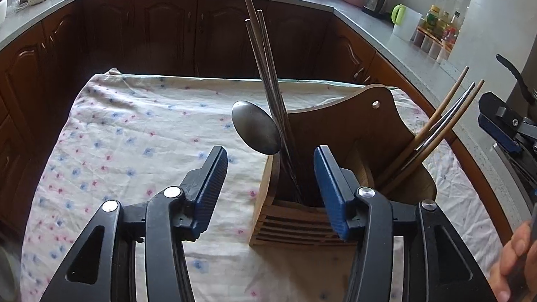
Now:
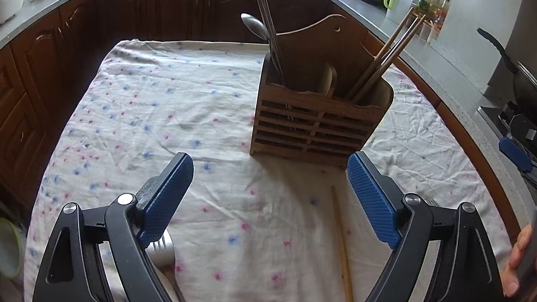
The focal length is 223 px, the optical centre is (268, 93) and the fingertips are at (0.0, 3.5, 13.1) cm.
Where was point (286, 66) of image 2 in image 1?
[299, 152]
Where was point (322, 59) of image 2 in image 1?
[349, 141]
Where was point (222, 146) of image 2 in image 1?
[215, 236]
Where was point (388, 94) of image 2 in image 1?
[431, 188]
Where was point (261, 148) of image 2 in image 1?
[263, 243]
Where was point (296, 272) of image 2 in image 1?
out of view
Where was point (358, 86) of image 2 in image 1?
[392, 170]
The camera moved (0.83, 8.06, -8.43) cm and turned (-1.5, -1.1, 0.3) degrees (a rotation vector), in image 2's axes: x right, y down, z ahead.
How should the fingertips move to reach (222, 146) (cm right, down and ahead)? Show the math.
Match in image 1: (215, 236)
Lens distortion: too large to triangulate
Depth: about 29.2 cm
Right of the camera: about -6.2 cm
Down from the camera: about 7.1 cm
From the fingertips = (right, down, depth) - fingertips = (-6.2, 7.1, 29.2) - (0.0, 3.5, 13.1) = (-6.2, 3.6, 16.1) cm
Between the fingers? no
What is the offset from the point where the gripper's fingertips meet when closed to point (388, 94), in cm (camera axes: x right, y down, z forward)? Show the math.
Match in image 1: (431, 188)
Lens distortion: too large to triangulate
Depth: about 22.1 cm
Right of the camera: about 13.4 cm
Down from the camera: about 0.1 cm
From the fingertips = (right, down, depth) - fingertips = (13.4, 0.1, 22.1) - (0.0, 3.5, 13.1) = (13.4, -3.4, 9.0) cm
Between the fingers? no
